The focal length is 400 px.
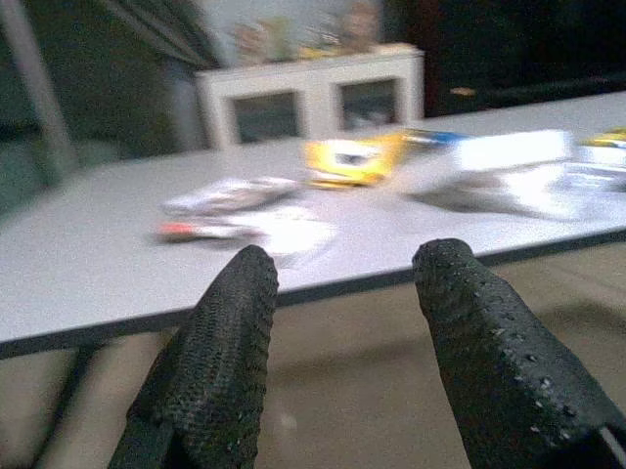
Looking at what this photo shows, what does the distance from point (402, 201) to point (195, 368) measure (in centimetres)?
47.0

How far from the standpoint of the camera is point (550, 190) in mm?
444

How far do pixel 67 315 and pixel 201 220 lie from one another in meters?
0.183

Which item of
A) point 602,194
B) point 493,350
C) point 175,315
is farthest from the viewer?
point 602,194

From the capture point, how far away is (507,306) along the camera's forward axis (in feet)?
0.228

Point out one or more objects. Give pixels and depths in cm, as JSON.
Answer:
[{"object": "wrappers", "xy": [245, 210], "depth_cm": 48.3}, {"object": "yellow packet", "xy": [346, 162], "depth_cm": 62.7}]

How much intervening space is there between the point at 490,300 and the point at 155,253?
429mm

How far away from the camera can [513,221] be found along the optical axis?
0.423 meters

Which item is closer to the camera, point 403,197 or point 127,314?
point 127,314

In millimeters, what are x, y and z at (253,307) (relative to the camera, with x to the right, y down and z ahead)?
(-12, 14, 76)

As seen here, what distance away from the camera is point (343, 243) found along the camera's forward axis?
417 mm

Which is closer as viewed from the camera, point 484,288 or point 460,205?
point 484,288

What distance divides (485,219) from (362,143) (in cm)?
31.7

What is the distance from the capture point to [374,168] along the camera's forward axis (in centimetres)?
58.6

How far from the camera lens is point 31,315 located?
35.4 cm

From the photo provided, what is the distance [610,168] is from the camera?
1.534 feet

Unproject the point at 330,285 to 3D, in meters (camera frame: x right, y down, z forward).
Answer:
(0.011, 0.048, 0.350)

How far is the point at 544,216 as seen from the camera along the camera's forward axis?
42.4 centimetres
